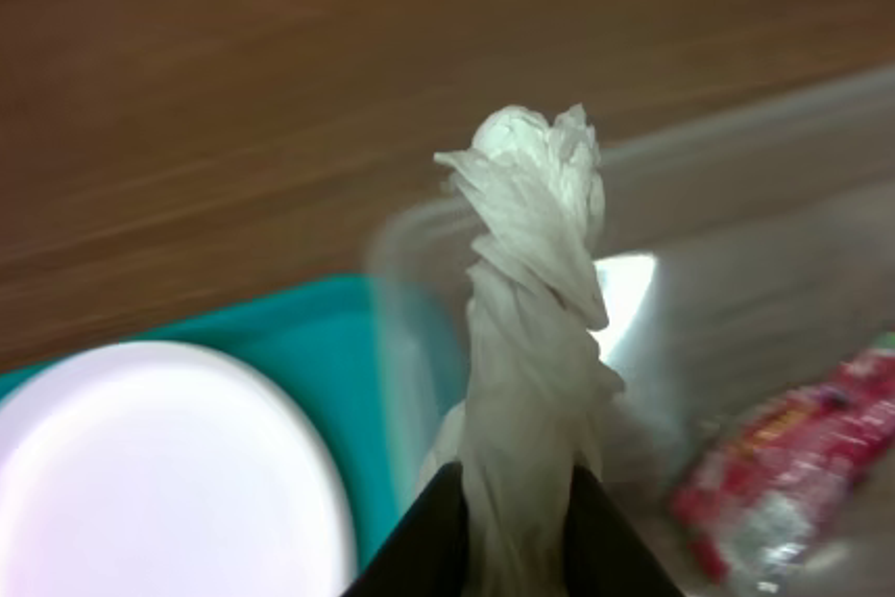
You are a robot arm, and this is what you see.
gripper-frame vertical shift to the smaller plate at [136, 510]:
15.0 cm down
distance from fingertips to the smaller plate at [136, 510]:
26.5 cm
